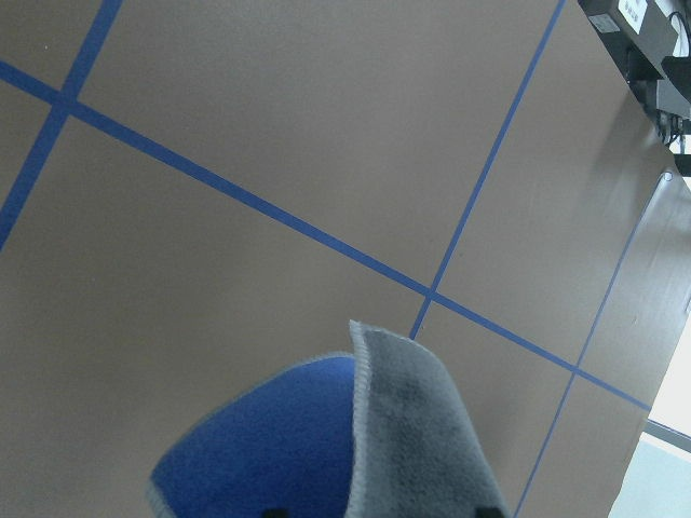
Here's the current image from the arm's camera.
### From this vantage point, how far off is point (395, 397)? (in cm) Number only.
18.2

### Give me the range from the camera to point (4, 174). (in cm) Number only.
30.7

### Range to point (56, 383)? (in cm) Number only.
35.1

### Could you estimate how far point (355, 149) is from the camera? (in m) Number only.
0.461

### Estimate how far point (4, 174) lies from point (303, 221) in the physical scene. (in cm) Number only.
22.1

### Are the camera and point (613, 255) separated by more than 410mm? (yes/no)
yes

